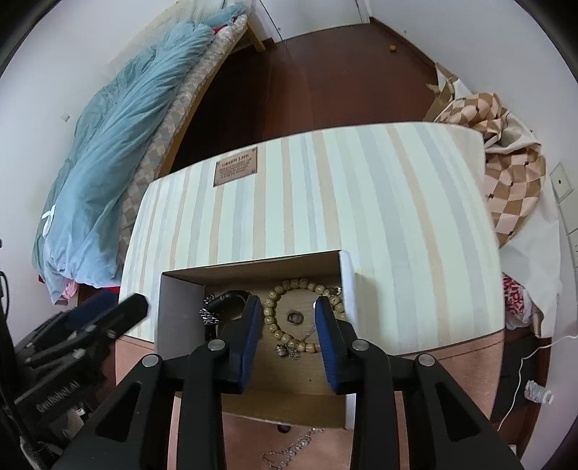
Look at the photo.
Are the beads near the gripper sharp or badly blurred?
Fairly sharp

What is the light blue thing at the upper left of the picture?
Bedding on a bed

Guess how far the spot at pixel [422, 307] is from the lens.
16.7 cm

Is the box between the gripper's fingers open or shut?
The box is open at the top.

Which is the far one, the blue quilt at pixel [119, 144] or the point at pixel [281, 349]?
The blue quilt

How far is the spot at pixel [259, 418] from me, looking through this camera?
12.1 cm

